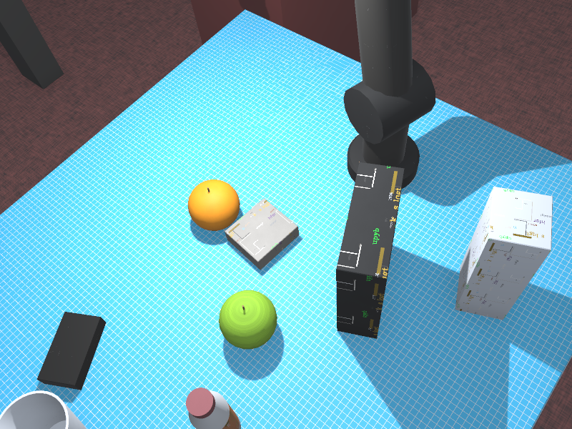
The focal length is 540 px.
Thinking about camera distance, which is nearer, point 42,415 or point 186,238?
point 42,415

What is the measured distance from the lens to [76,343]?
76.1 centimetres

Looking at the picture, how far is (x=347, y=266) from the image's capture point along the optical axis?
0.599 metres

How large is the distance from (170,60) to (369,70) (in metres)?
1.438

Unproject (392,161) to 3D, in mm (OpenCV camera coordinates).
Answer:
(168, -84, 847)

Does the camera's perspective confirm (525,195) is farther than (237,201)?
No

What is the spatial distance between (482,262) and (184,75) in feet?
2.283

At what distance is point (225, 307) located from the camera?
2.382 ft

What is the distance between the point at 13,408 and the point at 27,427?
0.046 m

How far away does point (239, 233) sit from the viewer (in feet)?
2.720

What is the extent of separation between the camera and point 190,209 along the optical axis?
0.829 metres

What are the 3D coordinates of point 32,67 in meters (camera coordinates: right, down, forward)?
(-0.886, -0.513, 1.884)

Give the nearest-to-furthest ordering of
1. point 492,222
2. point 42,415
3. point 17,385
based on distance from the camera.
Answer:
point 492,222
point 42,415
point 17,385

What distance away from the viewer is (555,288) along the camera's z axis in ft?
2.524

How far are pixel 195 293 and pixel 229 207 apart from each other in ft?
0.457

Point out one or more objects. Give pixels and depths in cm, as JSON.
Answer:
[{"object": "bottle", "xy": [210, 410], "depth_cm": 58.3}, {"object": "box", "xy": [72, 350], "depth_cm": 75.6}]

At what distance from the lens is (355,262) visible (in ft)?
1.971

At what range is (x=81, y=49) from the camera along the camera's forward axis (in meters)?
2.069
